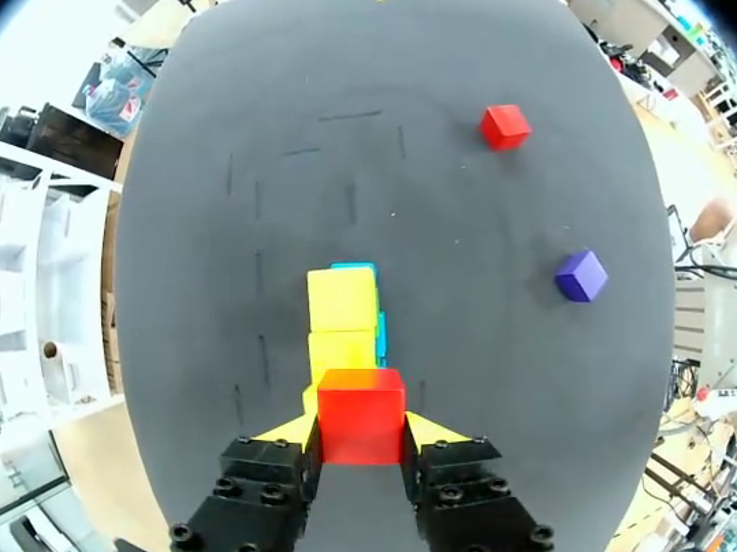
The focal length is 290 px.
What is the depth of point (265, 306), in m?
0.235
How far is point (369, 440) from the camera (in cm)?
10.5
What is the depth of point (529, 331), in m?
0.210
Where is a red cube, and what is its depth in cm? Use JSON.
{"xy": [361, 411], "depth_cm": 10.4}
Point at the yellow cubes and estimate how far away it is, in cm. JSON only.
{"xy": [343, 304], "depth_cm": 13.7}
